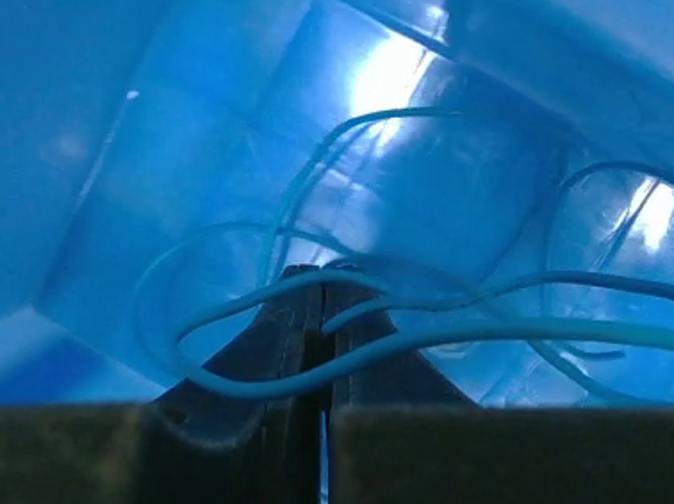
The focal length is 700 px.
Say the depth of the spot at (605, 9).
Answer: 0.079 meters, roughly.
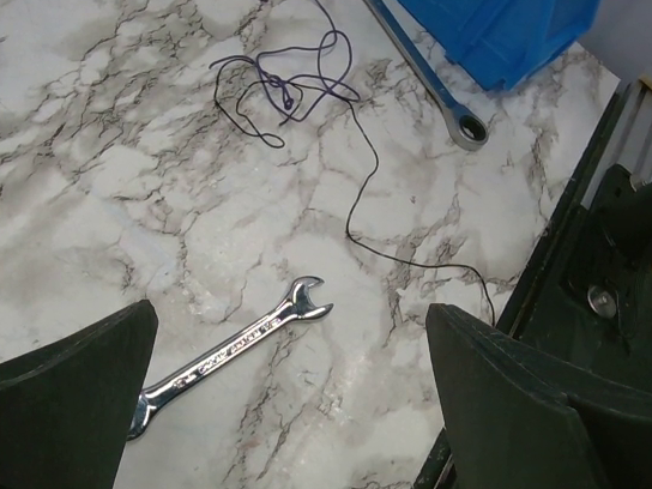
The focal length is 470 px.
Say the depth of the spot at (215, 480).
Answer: 0.232 meters, roughly.
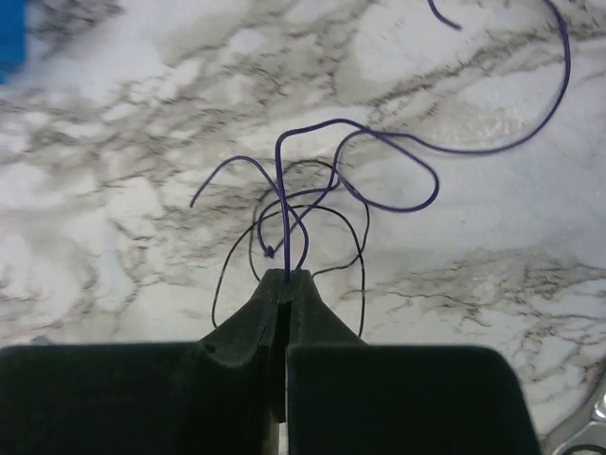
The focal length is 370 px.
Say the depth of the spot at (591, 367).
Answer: 0.191 meters, roughly.
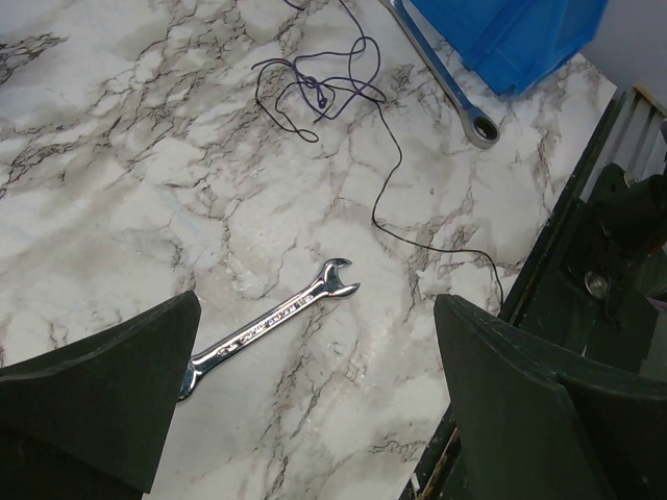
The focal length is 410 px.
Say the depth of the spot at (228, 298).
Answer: 0.258 meters, roughly.
